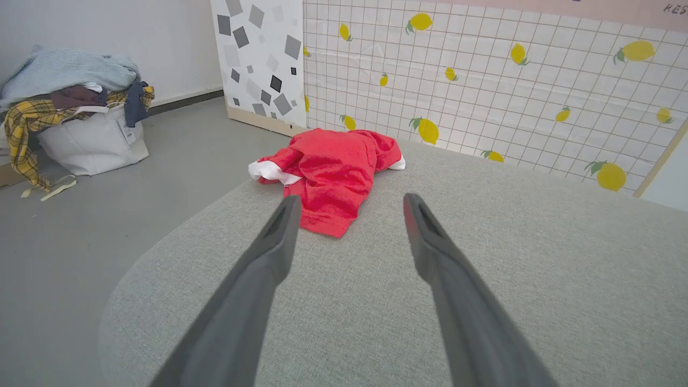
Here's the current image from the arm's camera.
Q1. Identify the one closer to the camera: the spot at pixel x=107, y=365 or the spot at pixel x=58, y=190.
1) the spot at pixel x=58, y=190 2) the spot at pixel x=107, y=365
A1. 2

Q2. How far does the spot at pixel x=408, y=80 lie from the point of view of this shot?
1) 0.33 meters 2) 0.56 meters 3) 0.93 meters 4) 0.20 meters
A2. 3

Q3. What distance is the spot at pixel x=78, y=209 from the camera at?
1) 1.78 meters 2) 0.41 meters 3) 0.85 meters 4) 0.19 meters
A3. 3

